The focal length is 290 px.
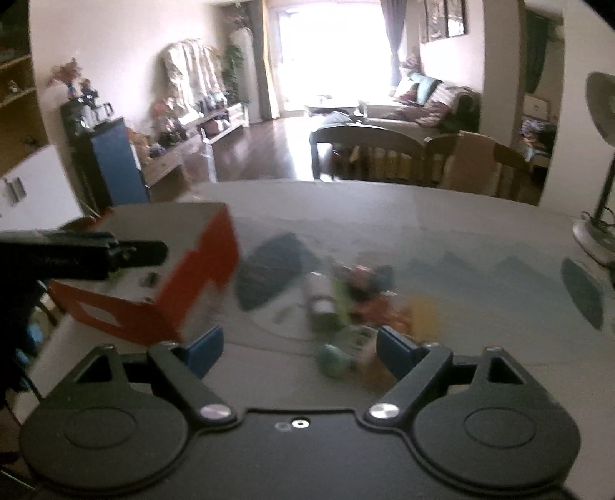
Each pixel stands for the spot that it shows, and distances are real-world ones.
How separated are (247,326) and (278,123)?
15.495 feet

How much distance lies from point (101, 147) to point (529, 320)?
2.595 meters

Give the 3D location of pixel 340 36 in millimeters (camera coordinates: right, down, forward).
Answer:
(639, -3720, 3573)

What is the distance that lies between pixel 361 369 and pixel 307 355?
0.243ft

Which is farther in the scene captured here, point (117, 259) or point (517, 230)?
point (517, 230)

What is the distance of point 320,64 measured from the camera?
3969 millimetres

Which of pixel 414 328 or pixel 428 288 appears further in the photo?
pixel 428 288

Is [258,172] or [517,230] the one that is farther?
[258,172]

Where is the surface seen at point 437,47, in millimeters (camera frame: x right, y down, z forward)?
(1575, -2494, 2327)

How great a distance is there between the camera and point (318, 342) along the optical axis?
348 mm

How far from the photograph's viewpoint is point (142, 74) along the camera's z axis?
7.493ft

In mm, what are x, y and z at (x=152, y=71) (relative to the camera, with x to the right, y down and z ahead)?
(-1715, -2204, 2401)

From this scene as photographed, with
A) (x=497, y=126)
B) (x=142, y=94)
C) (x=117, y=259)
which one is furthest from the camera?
(x=142, y=94)

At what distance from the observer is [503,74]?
130.1 cm

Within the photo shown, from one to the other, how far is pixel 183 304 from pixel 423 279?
342 millimetres

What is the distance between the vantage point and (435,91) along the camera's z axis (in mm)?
2026

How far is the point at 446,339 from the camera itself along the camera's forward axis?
0.328 meters

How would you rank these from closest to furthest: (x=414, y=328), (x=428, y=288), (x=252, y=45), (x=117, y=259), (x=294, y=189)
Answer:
1. (x=117, y=259)
2. (x=414, y=328)
3. (x=428, y=288)
4. (x=294, y=189)
5. (x=252, y=45)

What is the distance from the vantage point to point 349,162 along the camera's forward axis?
6.791 feet

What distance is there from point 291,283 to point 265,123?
4.819 m

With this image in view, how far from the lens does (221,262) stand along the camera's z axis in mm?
420

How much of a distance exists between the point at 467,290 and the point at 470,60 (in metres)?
2.292

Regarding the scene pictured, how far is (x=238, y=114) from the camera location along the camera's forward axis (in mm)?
3962
